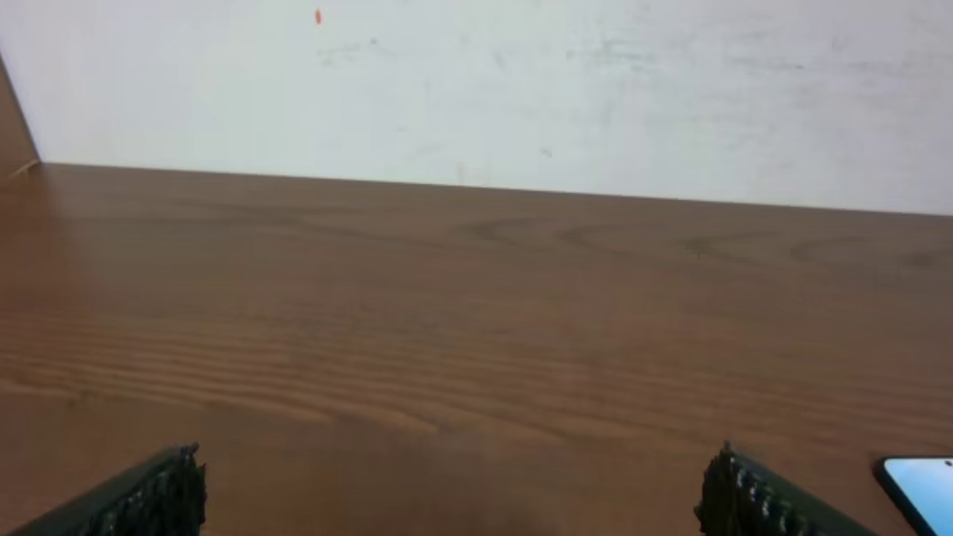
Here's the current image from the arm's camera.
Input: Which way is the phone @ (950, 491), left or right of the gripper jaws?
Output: Right
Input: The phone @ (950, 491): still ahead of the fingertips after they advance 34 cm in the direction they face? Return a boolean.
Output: False
